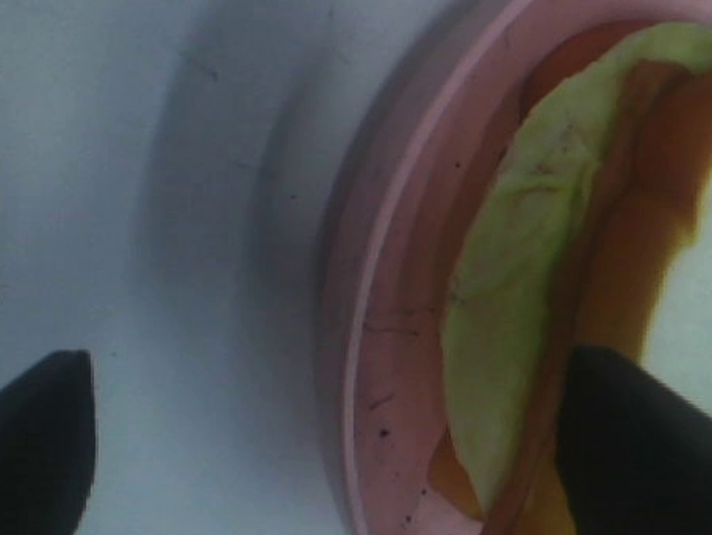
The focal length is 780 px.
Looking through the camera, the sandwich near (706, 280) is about 17.6 cm away.
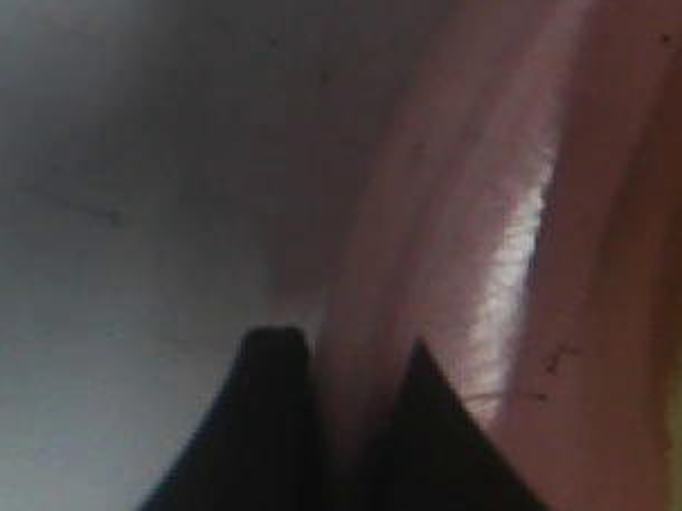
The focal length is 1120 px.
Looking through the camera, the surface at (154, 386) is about 15.0 cm away.
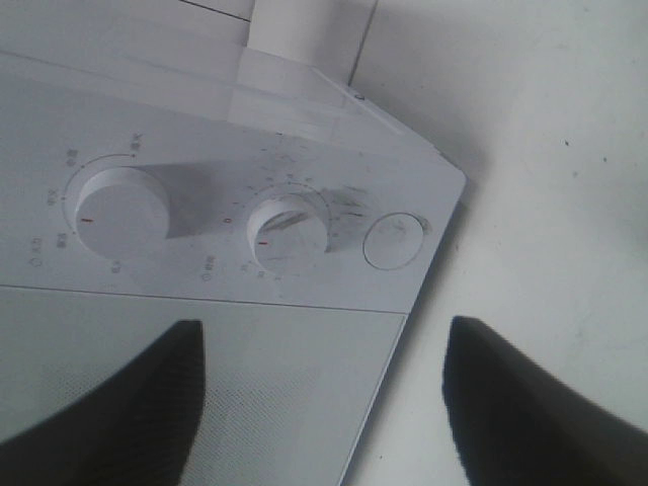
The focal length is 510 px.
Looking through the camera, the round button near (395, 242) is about 27.5 cm away.
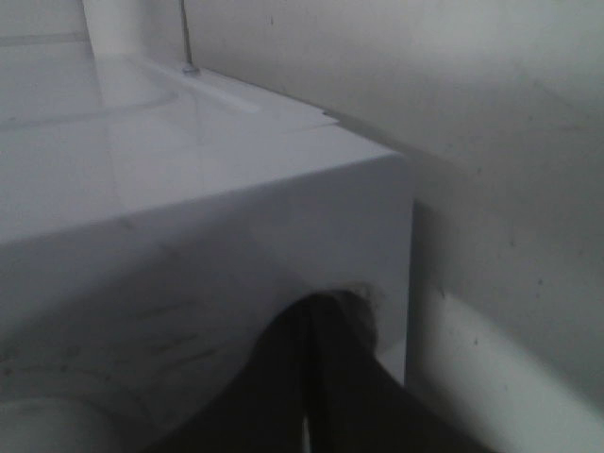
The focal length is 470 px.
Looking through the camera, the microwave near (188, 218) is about 9.1 cm away.
